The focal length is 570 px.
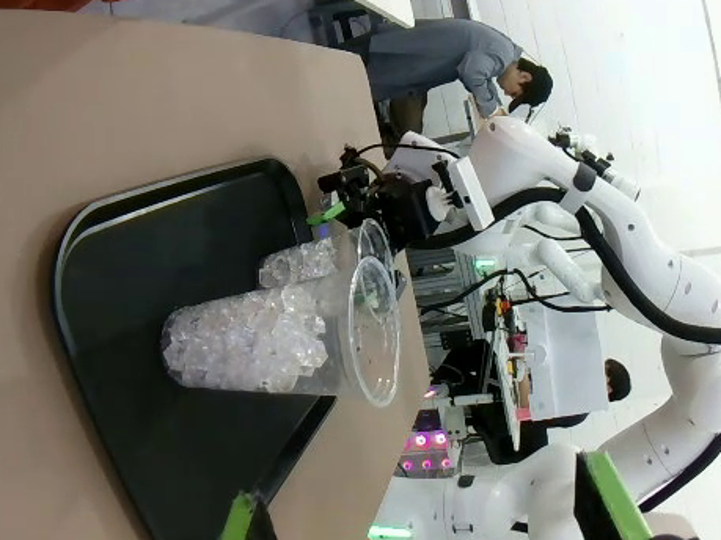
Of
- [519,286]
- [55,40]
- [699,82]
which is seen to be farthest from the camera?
[699,82]

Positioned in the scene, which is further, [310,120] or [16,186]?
[310,120]

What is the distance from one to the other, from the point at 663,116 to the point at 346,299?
12.990 feet

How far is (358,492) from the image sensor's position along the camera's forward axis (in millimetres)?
663

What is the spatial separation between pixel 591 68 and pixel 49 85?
396.1cm

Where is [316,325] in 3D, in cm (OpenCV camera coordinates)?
(-2.6, 3.2, 32.4)

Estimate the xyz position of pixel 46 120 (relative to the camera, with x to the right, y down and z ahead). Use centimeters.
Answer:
(-18.9, -9.4, 29.9)

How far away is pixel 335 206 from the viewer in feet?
1.834

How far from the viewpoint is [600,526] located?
0.108 m

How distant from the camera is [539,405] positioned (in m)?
2.459

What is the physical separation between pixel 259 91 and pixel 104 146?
24.7 centimetres

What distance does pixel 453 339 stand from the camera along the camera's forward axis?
2890mm

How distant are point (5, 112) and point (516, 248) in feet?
8.237

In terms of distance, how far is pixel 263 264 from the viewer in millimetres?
523

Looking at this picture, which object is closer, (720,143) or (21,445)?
(21,445)

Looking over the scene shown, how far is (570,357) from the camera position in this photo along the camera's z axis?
2.452m

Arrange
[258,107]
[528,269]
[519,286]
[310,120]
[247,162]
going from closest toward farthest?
[247,162] < [258,107] < [310,120] < [528,269] < [519,286]

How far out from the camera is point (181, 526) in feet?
1.188

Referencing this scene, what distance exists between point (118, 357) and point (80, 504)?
96 millimetres

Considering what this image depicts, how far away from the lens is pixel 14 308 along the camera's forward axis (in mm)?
268

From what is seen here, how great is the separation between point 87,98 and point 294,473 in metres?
0.383

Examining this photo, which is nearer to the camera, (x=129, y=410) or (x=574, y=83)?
(x=129, y=410)

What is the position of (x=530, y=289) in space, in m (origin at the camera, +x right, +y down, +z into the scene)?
(0.828, 0.087, 2.684)
